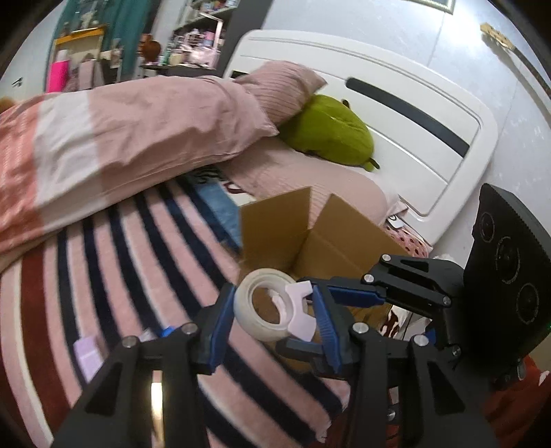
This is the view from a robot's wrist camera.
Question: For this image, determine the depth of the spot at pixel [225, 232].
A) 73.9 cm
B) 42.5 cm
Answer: B) 42.5 cm

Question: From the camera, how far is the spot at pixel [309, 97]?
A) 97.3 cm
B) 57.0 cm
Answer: B) 57.0 cm

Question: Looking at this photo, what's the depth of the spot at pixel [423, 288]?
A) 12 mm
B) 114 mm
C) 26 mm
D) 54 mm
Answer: B) 114 mm

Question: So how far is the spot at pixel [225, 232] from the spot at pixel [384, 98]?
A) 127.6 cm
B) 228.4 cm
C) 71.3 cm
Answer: C) 71.3 cm

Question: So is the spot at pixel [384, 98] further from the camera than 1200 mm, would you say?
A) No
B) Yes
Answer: A) No

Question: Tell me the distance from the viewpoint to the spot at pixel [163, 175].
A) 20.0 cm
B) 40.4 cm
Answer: B) 40.4 cm

